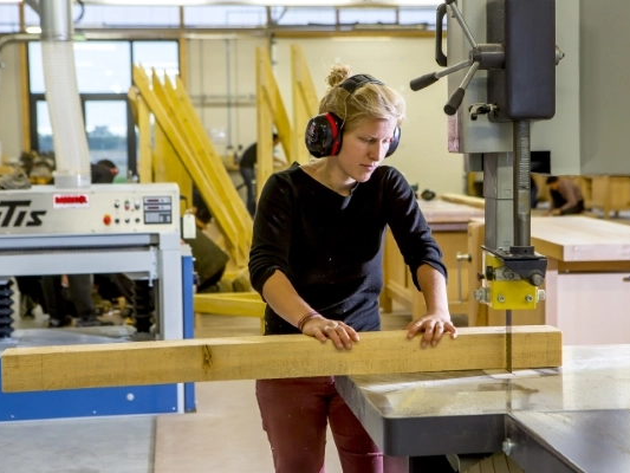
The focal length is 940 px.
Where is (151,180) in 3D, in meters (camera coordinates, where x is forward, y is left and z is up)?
(6.41, 1.11, 0.38)

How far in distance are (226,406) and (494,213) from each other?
9.74 feet

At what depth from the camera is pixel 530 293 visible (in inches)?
62.4

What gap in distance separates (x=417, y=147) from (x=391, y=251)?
8.35 metres

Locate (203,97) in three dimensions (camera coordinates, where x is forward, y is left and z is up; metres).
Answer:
(14.09, 1.67, 2.08)

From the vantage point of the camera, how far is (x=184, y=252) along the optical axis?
414cm

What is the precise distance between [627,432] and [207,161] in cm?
550

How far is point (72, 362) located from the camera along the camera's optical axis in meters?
1.70

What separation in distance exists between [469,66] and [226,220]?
506cm

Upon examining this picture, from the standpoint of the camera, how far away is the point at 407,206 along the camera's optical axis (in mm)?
2013

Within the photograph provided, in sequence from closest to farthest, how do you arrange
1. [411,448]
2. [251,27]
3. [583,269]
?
[411,448] → [583,269] → [251,27]

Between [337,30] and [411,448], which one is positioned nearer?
[411,448]

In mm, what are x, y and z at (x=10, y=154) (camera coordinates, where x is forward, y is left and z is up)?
(14064, 4551, 1226)

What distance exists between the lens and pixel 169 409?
420 centimetres

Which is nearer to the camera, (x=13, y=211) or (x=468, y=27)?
(x=468, y=27)

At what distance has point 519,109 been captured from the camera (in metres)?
1.49

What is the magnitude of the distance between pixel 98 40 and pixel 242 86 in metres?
2.21

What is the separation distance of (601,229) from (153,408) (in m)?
2.09

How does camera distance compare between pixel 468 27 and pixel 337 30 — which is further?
pixel 337 30

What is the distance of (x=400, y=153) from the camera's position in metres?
14.6

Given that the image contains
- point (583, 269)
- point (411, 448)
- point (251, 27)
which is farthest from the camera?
point (251, 27)

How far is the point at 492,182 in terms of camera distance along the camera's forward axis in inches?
64.5

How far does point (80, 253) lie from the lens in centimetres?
394
